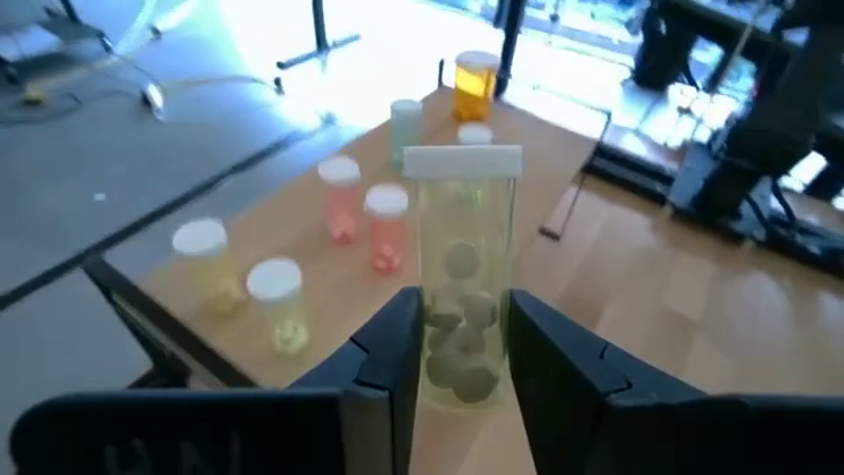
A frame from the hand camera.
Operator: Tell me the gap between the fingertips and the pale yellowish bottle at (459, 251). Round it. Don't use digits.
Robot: Two centimetres.
